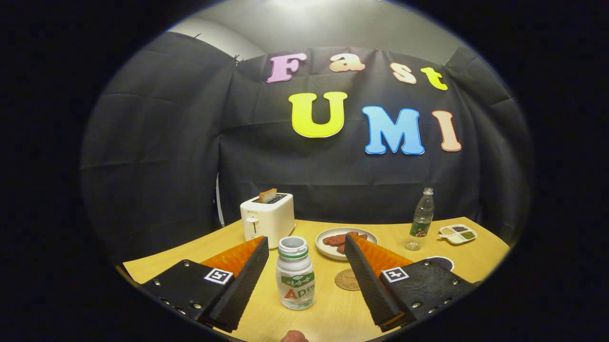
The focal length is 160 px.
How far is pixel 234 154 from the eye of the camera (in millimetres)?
866

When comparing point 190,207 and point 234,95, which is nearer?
point 190,207

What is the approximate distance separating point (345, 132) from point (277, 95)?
49.7 centimetres

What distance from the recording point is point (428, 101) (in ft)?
2.113

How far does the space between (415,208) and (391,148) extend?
0.389m

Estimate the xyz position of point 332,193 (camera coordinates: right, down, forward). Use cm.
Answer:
(11.8, 9.1, 76.8)

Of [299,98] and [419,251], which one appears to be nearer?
[419,251]

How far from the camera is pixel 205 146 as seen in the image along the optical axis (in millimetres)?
765

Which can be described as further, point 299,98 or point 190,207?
point 299,98

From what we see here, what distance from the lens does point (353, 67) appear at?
0.739m

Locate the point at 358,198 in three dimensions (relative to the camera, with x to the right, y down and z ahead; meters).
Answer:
(0.250, 0.120, 0.741)

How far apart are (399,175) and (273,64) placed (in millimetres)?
1177

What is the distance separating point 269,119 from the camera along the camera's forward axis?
823 mm

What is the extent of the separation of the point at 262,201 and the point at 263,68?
107.3cm

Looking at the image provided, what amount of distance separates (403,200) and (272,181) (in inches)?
27.83

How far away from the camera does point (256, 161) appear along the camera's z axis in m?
0.847

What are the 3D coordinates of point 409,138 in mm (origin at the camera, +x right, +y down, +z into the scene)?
(539, -236, 687)

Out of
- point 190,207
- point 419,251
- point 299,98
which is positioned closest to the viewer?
point 419,251

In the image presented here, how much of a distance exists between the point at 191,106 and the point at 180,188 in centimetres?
53.4

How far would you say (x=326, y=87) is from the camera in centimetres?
77.1

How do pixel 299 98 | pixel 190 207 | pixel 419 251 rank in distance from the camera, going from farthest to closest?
pixel 299 98 > pixel 190 207 > pixel 419 251

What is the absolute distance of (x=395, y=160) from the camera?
704 mm

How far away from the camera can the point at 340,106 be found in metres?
0.753
